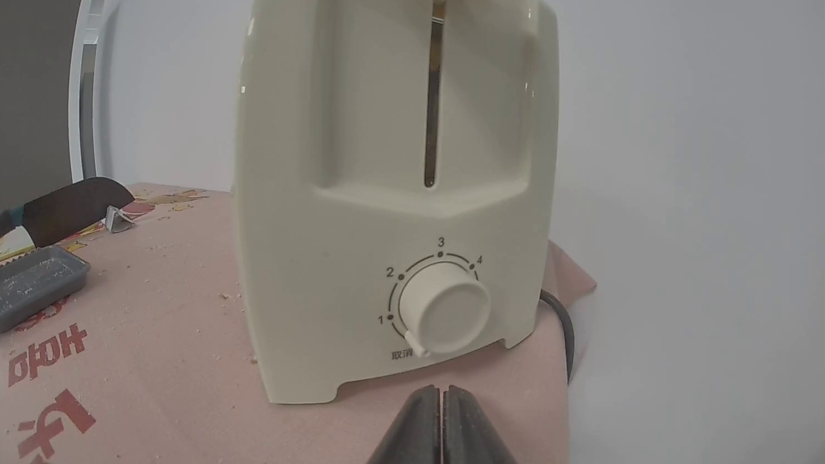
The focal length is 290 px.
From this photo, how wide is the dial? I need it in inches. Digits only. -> 1.3
